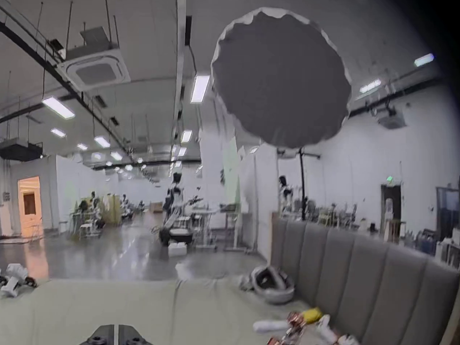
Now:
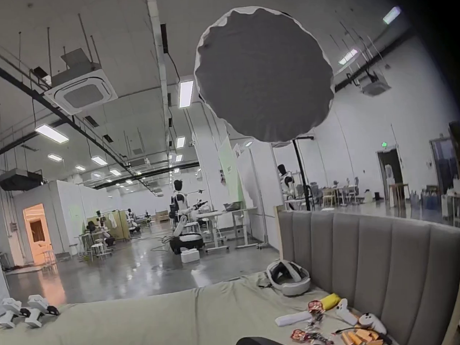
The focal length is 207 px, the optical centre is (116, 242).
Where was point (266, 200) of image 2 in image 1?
[262, 207]
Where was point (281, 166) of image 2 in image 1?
[282, 177]
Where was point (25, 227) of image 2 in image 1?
[18, 199]
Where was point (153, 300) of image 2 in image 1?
[133, 285]
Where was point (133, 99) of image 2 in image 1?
[146, 86]
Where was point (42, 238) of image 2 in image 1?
[33, 211]
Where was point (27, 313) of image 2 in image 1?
[5, 282]
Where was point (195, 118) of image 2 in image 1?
[205, 115]
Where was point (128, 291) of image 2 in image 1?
[111, 275]
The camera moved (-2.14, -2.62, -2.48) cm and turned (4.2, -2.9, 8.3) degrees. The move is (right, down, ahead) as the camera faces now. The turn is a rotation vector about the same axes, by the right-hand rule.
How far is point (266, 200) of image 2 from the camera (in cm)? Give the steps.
Same point in image 1: (262, 207)
Lens distortion: too large to triangulate
Depth by eye ≈ 271.4 cm
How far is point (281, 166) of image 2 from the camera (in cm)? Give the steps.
Same point in image 1: (282, 177)
Lens distortion: too large to triangulate
Depth by eye ≈ 375.3 cm
